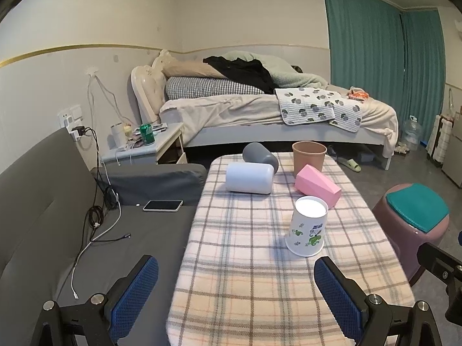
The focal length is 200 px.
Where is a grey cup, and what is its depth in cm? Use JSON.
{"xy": [260, 157], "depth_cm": 48.4}
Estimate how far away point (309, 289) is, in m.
0.26
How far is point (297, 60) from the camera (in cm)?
212.9
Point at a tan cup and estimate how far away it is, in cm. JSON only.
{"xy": [309, 160], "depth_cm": 43.5}
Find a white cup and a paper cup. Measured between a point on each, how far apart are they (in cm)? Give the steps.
White cup: at (250, 177), depth ≈ 42.8 cm
Paper cup: at (307, 226), depth ≈ 27.9 cm
Difference in the image plane ≈ 11.7 cm
Depth difference = 42.8 − 27.9 = 14.9 cm
Distance = √(difference in the image plane² + depth difference²) = √(11.7² + 14.9²) = 18.9 cm
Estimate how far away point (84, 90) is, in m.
0.70
